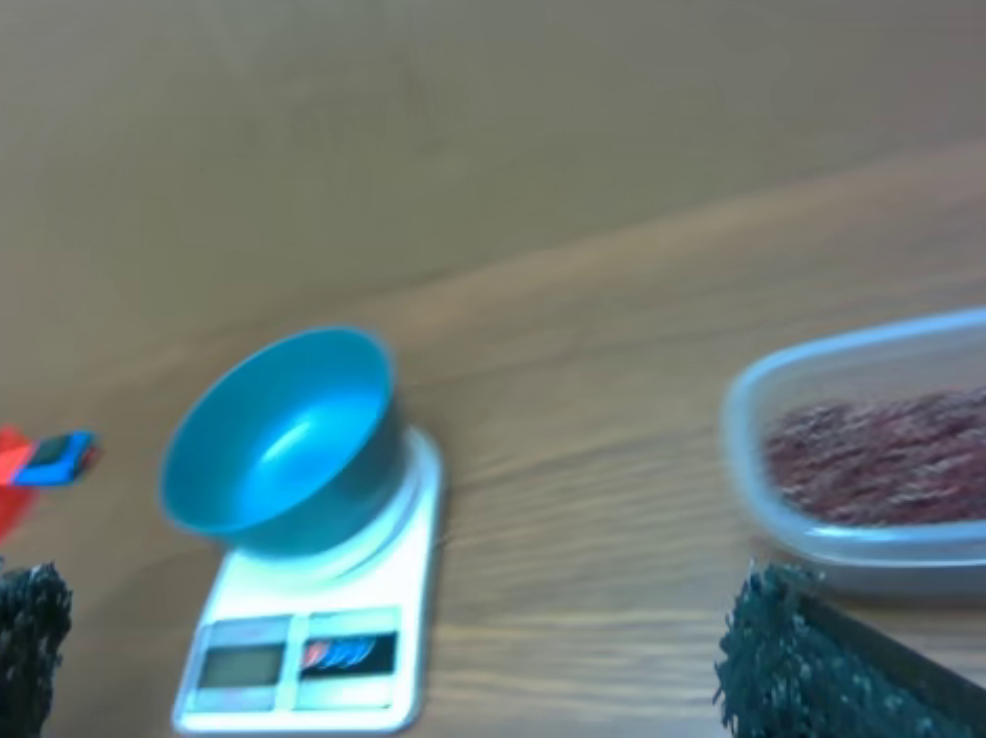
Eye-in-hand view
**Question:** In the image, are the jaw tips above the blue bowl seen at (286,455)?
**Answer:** No.

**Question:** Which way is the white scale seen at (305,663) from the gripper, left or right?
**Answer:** Left.

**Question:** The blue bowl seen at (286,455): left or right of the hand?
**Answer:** Left.

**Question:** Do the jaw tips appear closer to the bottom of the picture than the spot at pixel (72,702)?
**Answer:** No.

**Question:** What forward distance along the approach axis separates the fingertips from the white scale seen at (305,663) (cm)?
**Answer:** 21.1 cm.

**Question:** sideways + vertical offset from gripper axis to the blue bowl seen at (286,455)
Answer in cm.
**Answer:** Left 8.9 cm, then down 20.6 cm.

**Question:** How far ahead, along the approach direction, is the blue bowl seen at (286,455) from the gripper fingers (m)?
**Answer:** 0.357 m.

